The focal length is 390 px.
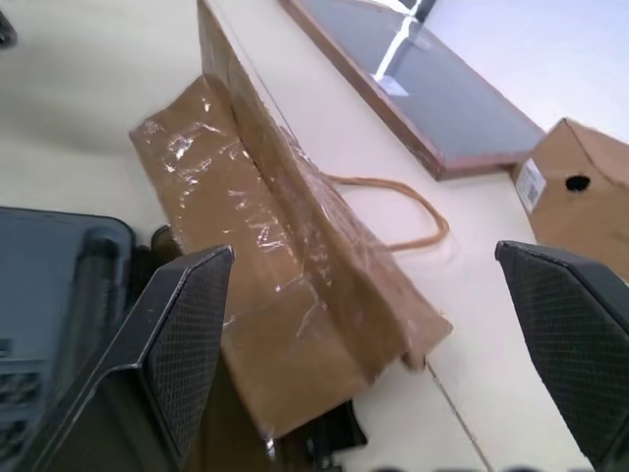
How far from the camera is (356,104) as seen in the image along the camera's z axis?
1.361 feet

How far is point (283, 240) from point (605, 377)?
0.437 ft

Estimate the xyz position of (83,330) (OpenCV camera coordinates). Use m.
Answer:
(-0.089, 0.037, 0.148)

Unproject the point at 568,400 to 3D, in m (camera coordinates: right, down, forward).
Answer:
(0.050, 0.032, 0.074)

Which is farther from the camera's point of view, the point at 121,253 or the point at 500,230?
the point at 500,230

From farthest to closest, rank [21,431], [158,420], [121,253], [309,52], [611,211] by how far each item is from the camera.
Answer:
[309,52]
[611,211]
[121,253]
[21,431]
[158,420]

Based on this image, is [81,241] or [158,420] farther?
[81,241]

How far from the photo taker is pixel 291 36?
0.474 meters

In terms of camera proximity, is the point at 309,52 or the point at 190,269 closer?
the point at 190,269

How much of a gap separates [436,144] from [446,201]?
7.2cm

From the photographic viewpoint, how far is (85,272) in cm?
16.0

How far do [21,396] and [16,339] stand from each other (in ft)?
0.072

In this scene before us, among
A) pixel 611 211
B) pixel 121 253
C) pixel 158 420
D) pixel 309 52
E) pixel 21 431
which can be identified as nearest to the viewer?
pixel 158 420

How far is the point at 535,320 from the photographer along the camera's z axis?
8.6cm

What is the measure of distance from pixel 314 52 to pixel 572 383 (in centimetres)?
46.8

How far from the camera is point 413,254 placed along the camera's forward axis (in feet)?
0.930

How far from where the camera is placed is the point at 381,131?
396mm

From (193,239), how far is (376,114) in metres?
0.292

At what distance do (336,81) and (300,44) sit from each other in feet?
0.254

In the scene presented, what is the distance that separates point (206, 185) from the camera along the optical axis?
19.9cm

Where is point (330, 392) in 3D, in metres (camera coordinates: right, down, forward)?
(0.007, 0.061, 0.149)

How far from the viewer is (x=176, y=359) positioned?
6.7 cm

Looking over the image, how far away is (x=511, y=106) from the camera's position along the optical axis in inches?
22.46
